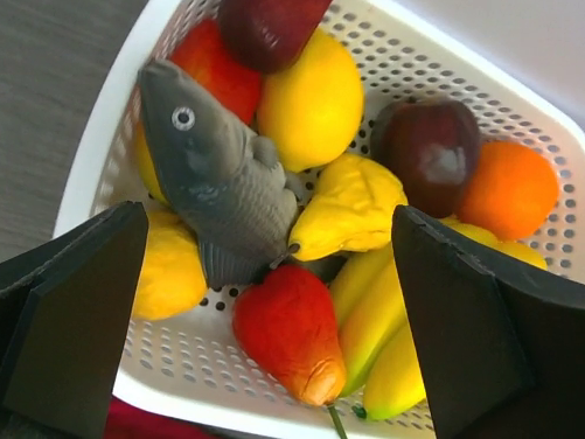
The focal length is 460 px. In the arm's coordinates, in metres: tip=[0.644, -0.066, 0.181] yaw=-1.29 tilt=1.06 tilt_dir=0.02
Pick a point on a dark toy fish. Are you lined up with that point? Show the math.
Dark toy fish: at (223, 181)
Going straight down, the gripper lands at: (201, 217)
Error right in the picture ≈ 0.007 m
Error up in the picture ≈ 0.017 m
Picture right, in the arm's axes = (cos(yaw), sin(yaw)) = (cos(-1.29), sin(-1.29)) = (0.277, -0.961)
Picture up, in the arm's axes = (-sin(yaw), cos(yaw)) = (0.961, 0.277)
Move = error right × picture right + error up × picture up = 0.007 × (0.277, -0.961) + 0.017 × (0.961, 0.277) = (0.018, -0.002) m
Goal = tip + move = (0.644, -0.066) + (0.018, -0.002) = (0.662, -0.068) m
Distance to move = √(0.018² + (-0.002)²) = 0.018 m
Lined up (within 0.02 m)? 0.018 < 0.02, so yes
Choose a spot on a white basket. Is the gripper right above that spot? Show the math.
White basket: at (185, 369)
Going straight down, the gripper lands at: (201, 217)
Error right in the picture ≈ 0.000 m
Error up in the picture ≈ -0.076 m
Picture right, in the arm's axes = (cos(yaw), sin(yaw)) = (cos(-1.29), sin(-1.29)) = (0.277, -0.961)
Picture up, in the arm's axes = (-sin(yaw), cos(yaw)) = (0.961, 0.277)
Move = error right × picture right + error up × picture up = 0.000 × (0.277, -0.961) + (-0.076) × (0.961, 0.277) = (-0.073, -0.021) m
Goal = tip + move = (0.644, -0.066) + (-0.073, -0.021) = (0.571, -0.087) m
Distance to move = √((-0.073)² + (-0.021)²) = 0.076 m
Lined up (within 0.02 m)? 0.076 ≥ 0.02, so no
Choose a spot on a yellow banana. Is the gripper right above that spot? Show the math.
Yellow banana: at (376, 315)
Going straight down, the gripper lands at: (201, 217)
Error right in the picture ≈ 0.109 m
Error up in the picture ≈ -0.056 m
Picture right, in the arm's axes = (cos(yaw), sin(yaw)) = (cos(-1.29), sin(-1.29)) = (0.277, -0.961)
Picture up, in the arm's axes = (-sin(yaw), cos(yaw)) = (0.961, 0.277)
Move = error right × picture right + error up × picture up = 0.109 × (0.277, -0.961) + (-0.056) × (0.961, 0.277) = (-0.024, -0.120) m
Goal = tip + move = (0.644, -0.066) + (-0.024, -0.120) = (0.620, -0.186) m
Distance to move = √((-0.024)² + (-0.120)²) = 0.122 m
Lined up (within 0.02 m)? 0.122 ≥ 0.02, so no
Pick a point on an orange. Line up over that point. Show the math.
Orange: at (512, 194)
Going straight down, the gripper lands at: (201, 217)
Error right in the picture ≈ 0.224 m
Error up in the picture ≈ 0.016 m
Picture right, in the arm's axes = (cos(yaw), sin(yaw)) = (cos(-1.29), sin(-1.29)) = (0.277, -0.961)
Picture up, in the arm's axes = (-sin(yaw), cos(yaw)) = (0.961, 0.277)
Move = error right × picture right + error up × picture up = 0.224 × (0.277, -0.961) + 0.016 × (0.961, 0.277) = (0.077, -0.211) m
Goal = tip + move = (0.644, -0.066) + (0.077, -0.211) = (0.721, -0.277) m
Distance to move = √(0.077² + (-0.211)²) = 0.225 m
Already lined up (within 0.02 m)? 0.225 ≥ 0.02, so no
